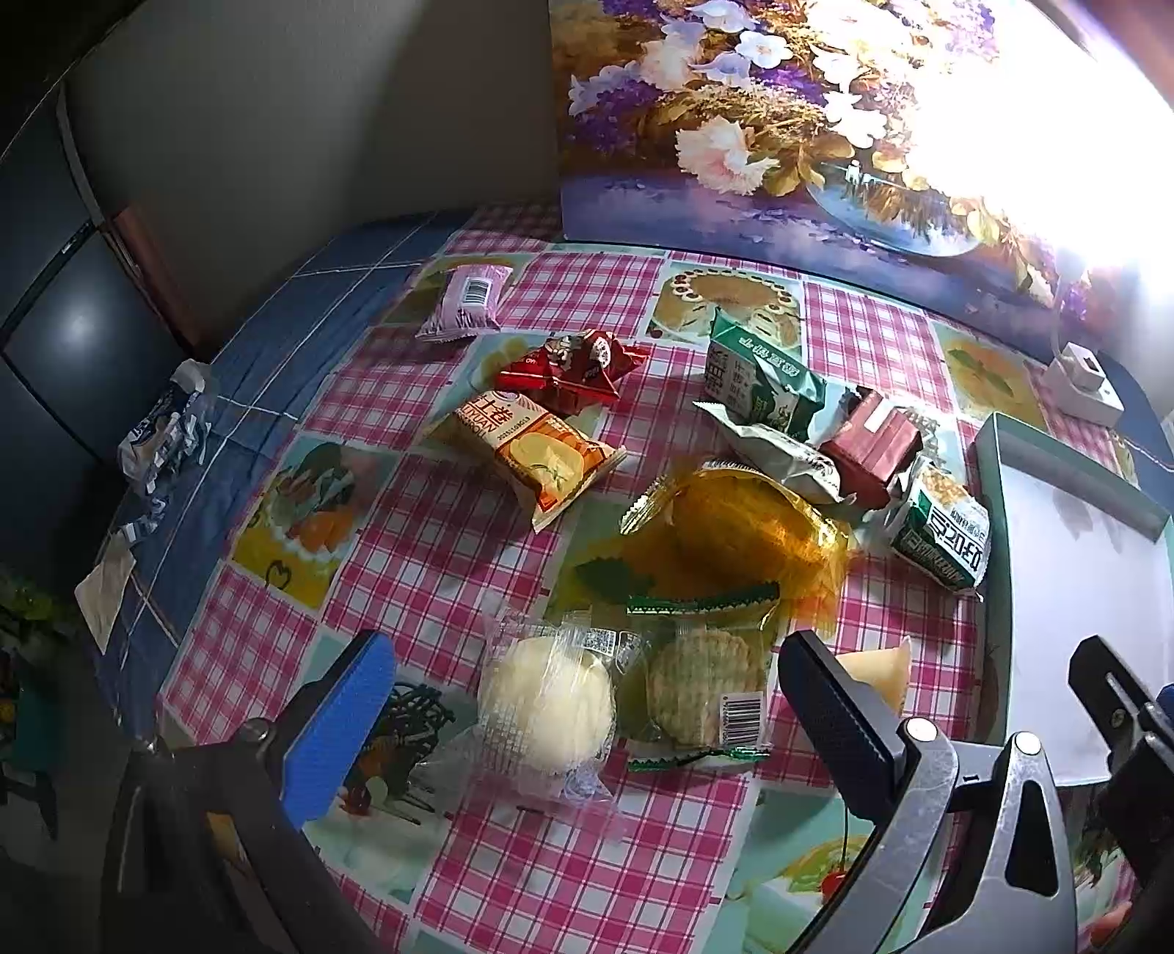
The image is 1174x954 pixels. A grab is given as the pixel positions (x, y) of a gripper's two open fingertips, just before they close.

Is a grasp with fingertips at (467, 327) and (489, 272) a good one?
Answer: No

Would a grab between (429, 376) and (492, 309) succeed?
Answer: No

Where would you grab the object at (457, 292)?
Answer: [[419, 343], [512, 329]]

